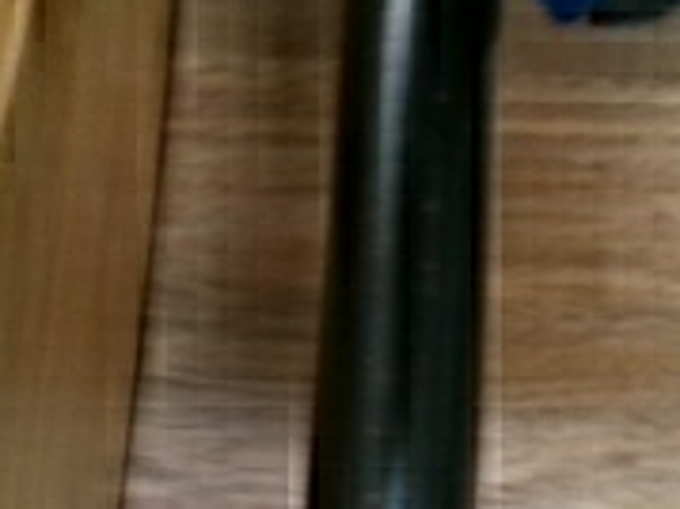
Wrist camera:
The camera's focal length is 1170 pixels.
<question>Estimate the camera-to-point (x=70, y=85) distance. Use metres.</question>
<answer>0.160 meters</answer>
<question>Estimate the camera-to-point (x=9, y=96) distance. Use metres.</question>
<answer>0.138 meters</answer>
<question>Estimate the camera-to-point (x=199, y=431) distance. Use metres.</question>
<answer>0.210 meters</answer>
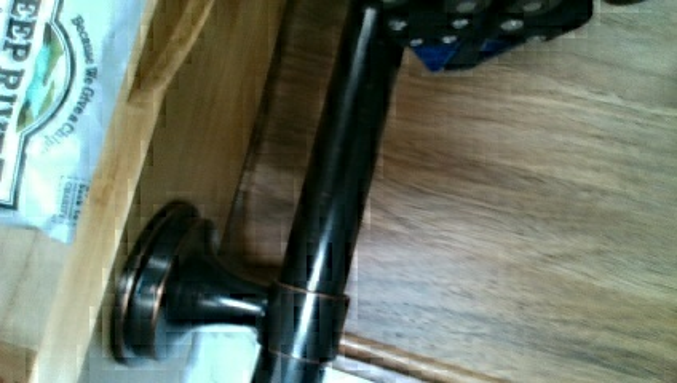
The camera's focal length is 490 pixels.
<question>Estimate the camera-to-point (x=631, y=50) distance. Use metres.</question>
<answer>0.226 meters</answer>
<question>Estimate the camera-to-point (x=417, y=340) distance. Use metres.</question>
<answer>0.215 meters</answer>
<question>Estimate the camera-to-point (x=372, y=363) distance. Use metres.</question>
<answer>0.214 meters</answer>
